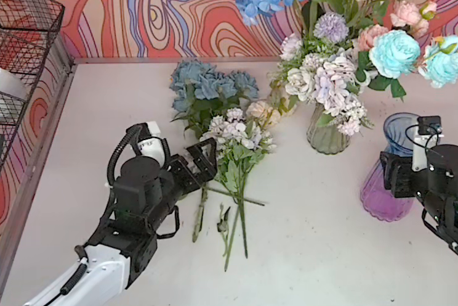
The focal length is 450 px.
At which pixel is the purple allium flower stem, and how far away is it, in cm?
(330, 26), 82.2 cm
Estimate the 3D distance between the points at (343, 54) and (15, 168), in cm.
77.2
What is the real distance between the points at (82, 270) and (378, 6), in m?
0.644
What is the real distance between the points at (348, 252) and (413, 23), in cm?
45.9
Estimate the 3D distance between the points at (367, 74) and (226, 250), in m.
0.437
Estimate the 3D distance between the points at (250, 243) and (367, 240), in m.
0.237
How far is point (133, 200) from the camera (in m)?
0.631
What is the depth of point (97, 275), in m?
0.549
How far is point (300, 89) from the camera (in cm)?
81.5
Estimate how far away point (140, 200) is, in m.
0.640
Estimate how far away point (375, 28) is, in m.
0.799
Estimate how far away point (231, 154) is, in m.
0.955
